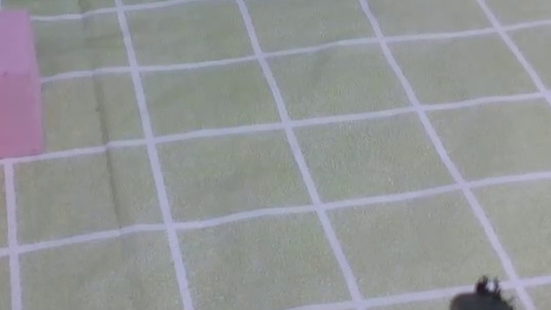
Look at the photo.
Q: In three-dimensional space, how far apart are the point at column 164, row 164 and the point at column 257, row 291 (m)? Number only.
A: 0.059
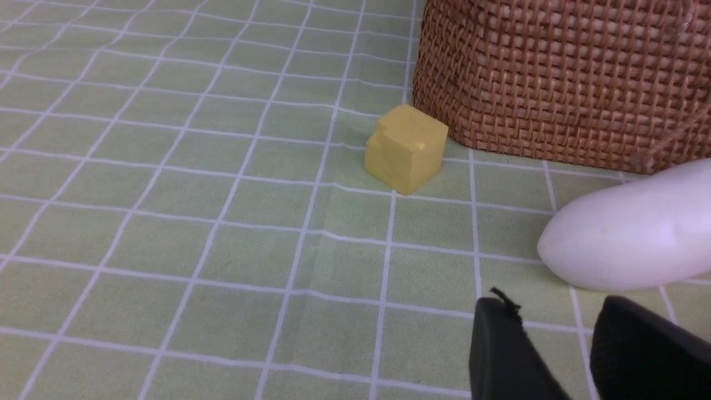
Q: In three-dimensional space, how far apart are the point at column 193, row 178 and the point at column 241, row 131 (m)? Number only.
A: 0.052
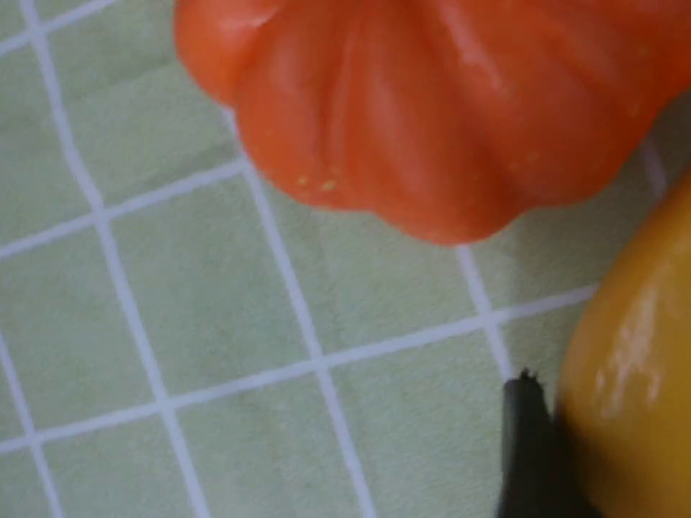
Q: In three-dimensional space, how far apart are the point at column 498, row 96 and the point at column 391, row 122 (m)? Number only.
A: 0.017
